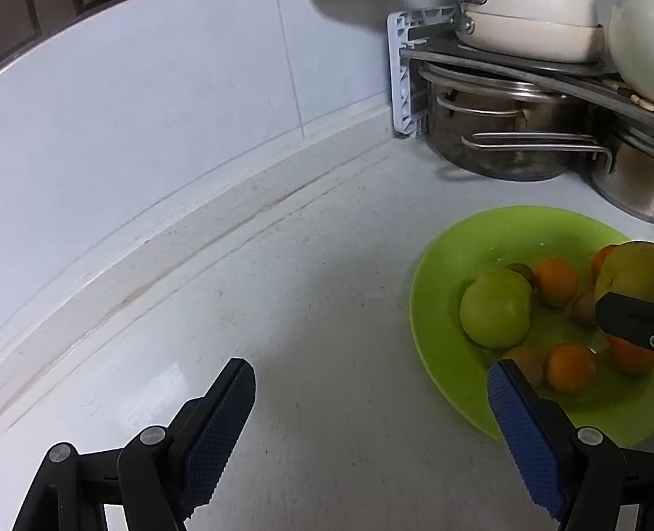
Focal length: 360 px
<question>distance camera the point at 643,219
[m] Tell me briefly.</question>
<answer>Close to 0.269 m.</answer>
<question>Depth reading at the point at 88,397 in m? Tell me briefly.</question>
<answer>I'd say 0.244 m.</answer>
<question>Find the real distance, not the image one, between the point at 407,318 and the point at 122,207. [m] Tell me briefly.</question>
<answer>Around 0.262 m.</answer>
